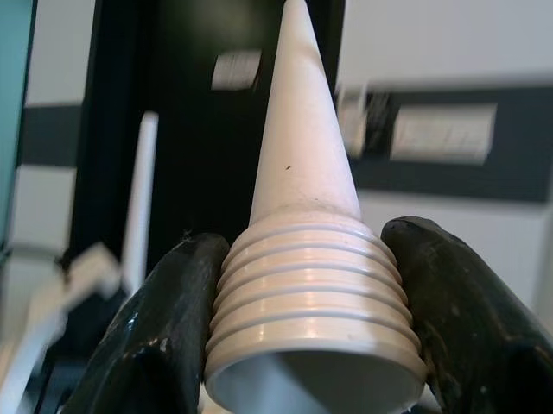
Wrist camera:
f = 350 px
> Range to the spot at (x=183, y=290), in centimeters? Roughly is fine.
7 cm
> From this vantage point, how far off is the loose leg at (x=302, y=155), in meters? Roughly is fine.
0.10 m
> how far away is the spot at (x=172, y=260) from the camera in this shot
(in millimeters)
74 mm
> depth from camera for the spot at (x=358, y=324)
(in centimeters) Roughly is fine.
6 cm
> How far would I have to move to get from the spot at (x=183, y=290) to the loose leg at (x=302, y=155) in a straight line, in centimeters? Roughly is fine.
5 cm
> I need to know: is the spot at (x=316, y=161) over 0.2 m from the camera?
No
